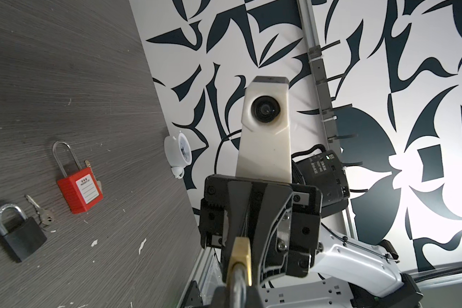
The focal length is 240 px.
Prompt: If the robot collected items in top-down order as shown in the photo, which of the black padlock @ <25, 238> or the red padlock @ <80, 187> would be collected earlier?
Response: The red padlock

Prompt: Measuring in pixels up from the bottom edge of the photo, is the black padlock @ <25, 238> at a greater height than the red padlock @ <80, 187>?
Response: No

